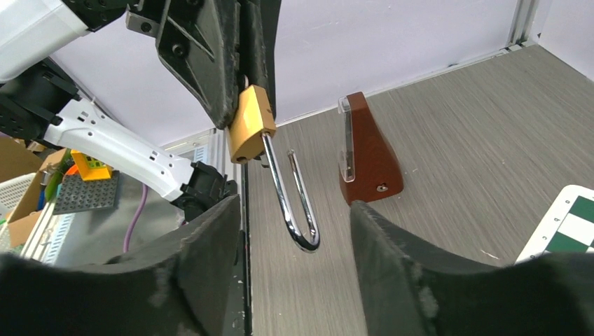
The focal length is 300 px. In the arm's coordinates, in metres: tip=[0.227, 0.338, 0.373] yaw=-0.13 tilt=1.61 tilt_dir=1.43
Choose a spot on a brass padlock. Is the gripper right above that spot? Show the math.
Brass padlock: at (249, 122)
Spot straight below the gripper: (292, 203)
Offset right in the image ≈ -0.010 m
Offset up in the image ≈ 0.019 m
Image right, in the arm's axes = (cos(yaw), sin(yaw)) = (cos(-0.13), sin(-0.13)) = (0.992, -0.130)
Image up, in the arm's axes = (-sin(yaw), cos(yaw)) = (0.130, 0.992)
Move = offset right · image right + offset up · image up = -0.010 · (0.992, -0.130) + 0.019 · (0.130, 0.992) = (-0.007, 0.020) m
Target = tip + move = (0.227, 0.338) + (-0.007, 0.020) = (0.220, 0.358) m
Length of the move = √((-0.007)² + 0.020²) = 0.021 m
Lined up (within 0.02 m)? 0.021 ≥ 0.02, so no
